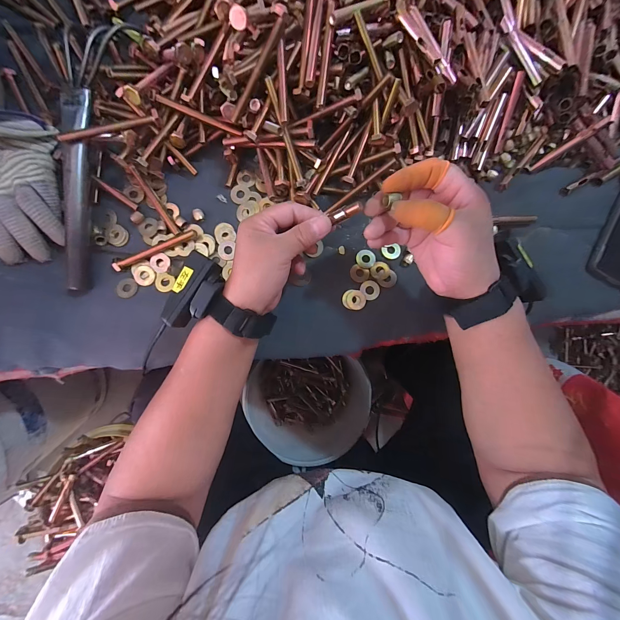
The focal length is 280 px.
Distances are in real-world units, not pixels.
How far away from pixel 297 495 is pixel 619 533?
0.859 ft

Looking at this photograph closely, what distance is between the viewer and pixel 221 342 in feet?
0.827

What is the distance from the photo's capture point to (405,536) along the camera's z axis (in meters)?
0.239

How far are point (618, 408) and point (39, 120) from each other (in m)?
0.781

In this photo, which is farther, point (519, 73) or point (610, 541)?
point (519, 73)

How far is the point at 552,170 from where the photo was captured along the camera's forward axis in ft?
1.249

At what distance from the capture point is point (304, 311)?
1.129 ft

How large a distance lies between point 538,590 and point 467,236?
0.255m

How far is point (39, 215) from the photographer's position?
0.315 metres

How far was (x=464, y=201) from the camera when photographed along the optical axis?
0.229 meters

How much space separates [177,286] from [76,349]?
0.624 feet

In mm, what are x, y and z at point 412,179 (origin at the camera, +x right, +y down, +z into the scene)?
(85, -109, 233)

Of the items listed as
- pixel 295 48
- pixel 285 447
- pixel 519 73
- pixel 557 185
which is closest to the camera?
pixel 295 48

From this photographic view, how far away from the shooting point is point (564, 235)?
367 mm

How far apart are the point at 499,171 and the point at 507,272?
216 millimetres

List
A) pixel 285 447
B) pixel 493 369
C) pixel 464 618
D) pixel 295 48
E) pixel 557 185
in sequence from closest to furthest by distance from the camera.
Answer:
pixel 464 618 → pixel 493 369 → pixel 295 48 → pixel 557 185 → pixel 285 447

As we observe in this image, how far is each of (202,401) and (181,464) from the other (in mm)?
61

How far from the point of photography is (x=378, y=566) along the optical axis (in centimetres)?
21.9

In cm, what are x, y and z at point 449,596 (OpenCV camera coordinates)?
(9.7, 19.9, 19.5)

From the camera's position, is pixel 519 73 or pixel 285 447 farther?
pixel 285 447

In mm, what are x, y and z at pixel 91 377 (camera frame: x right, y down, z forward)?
(-565, 175, 725)

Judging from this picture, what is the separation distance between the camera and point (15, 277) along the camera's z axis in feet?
1.057
